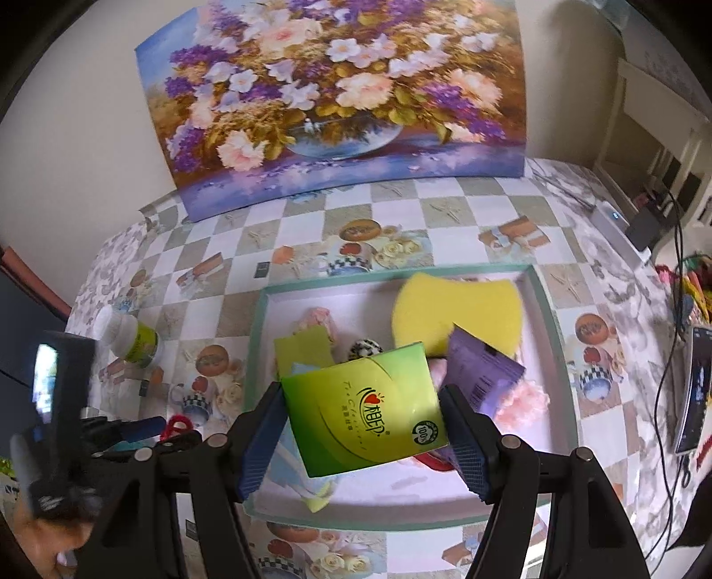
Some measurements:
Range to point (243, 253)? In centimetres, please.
35.7
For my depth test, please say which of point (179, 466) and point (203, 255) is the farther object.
point (203, 255)
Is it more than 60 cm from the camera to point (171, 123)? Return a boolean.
False
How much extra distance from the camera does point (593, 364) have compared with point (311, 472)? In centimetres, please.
11.1
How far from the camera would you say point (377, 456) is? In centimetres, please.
9.9
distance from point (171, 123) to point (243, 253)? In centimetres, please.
27.6
